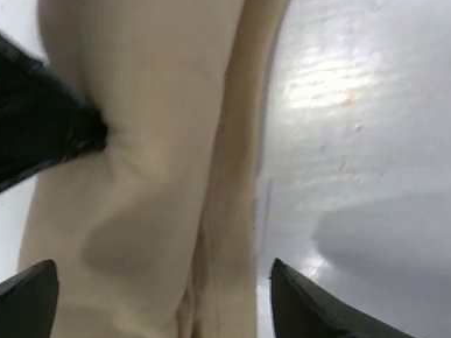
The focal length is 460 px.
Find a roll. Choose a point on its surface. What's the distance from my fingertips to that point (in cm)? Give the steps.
Where the fingertips would meet: pixel (162, 274), depth ~ 14.9 cm
Roll: pixel (135, 222), depth ~ 15.9 cm
Ahead = object depth - fingertip depth = 15.9 - 14.9 = 1.0 cm
Right of the fingertips ~ -0.9 cm
Down from the fingertips ~ -1.7 cm
Total distance = sqrt(ahead**2 + right**2 + down**2) = sqrt(1.0**2 + (-0.9)**2 + (-1.7)**2) = 2.2 cm
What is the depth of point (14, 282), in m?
0.122
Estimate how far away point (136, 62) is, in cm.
14.5
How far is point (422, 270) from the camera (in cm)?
15.1
